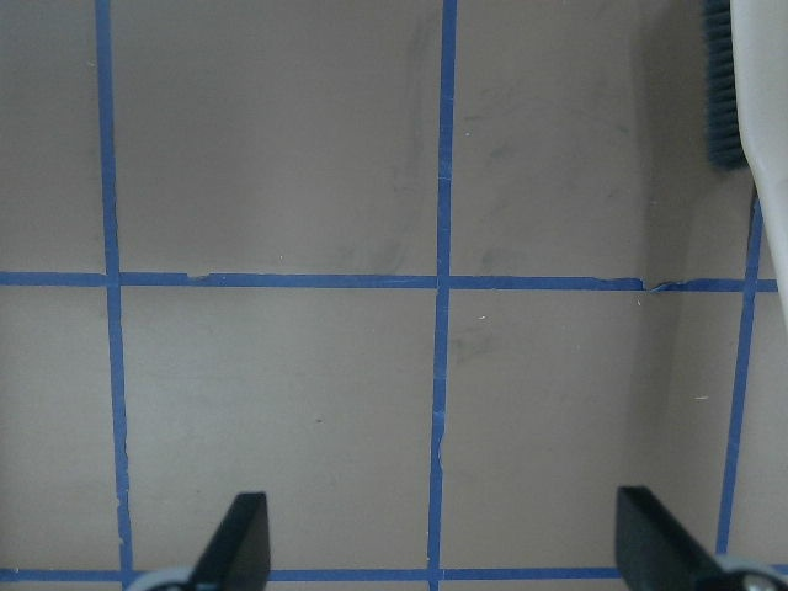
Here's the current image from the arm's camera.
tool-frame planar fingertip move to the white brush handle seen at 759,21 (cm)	21.8 right, then 21.4 up
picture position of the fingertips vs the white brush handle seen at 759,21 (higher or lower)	lower
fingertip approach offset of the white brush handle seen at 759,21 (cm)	21.9
